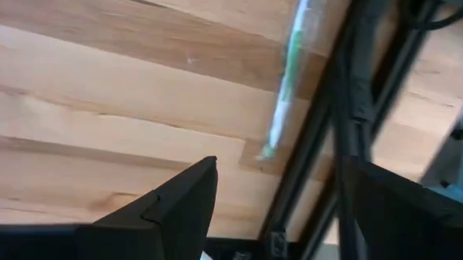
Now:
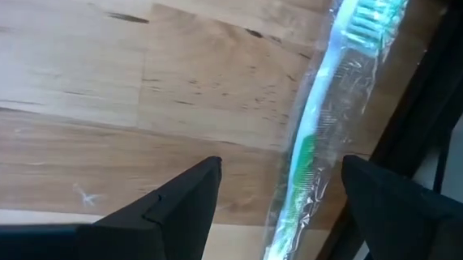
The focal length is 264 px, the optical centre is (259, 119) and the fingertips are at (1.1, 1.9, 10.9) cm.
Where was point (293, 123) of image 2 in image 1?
[290, 26]
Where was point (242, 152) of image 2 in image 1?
[264, 41]
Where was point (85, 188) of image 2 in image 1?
[190, 53]
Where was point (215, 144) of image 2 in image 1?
[253, 35]
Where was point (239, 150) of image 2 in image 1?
[263, 40]
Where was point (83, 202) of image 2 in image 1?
[187, 61]
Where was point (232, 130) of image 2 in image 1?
[262, 28]
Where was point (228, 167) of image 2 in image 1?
[258, 50]
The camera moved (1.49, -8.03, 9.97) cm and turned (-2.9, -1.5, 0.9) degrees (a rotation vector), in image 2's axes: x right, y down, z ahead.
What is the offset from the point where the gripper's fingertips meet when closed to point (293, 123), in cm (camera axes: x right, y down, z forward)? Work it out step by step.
In image 1: (290, 26)
Lens distortion: small
Corrected for the turn = (290, 26) rotated by (2.9, 1.5, -0.9) degrees = (296, 10)
Parallax in y = 10 - 123 = -113 px
Pixels from centre = 10 - 119 = -109 px
Depth = (focal length * move down - pixels from centre * move ahead) / parallax = (264 * (-8.03) - (-109) * 9.97) / (-113) = (-2119.92 - (-1086.73)) / (-113) = -1033.19 / (-113) = 9.1 cm
Right of the camera = (x - centre x) * depth / focal length = (293 - 259) * 9.1 / 264 = 1.2 cm
Down from the camera = (y - centre y) * depth / focal length = (123 - 119) * 9.1 / 264 = 0.1 cm
Offset = (right, down, depth) - fingertips = (1.2, 0.1, 9.1) - (1.1, 1.9, 10.9) = (0.1, -1.8, -1.8) cm
Between the fingers? no
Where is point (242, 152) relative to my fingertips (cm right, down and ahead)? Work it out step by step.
In image 1: (264, 41)
Lens distortion: small
Corrected for the turn = (264, 41) rotated by (2.9, 1.5, -0.9) degrees = (270, 26)
Parallax in y = 26 - 152 = -126 px
Pixels from centre = 26 - 119 = -93 px
Depth = (focal length * move down - pixels from centre * move ahead) / parallax = (264 * (-8.03) - (-93) * 9.97) / (-126) = (-2119.92 - (-927.21)) / (-126) = -1192.71 / (-126) = 9.5 cm
Right of the camera = (x - centre x) * depth / focal length = (242 - 259) * 9.5 / 264 = -0.6 cm
Down from the camera = (y - centre y) * depth / focal length = (152 - 119) * 9.5 / 264 = 1.2 cm
Offset = (right, down, depth) - fingertips = (-0.6, 1.2, 9.5) - (1.1, 1.9, 10.9) = (-1.7, -0.7, -1.4) cm
Between the fingers? maybe
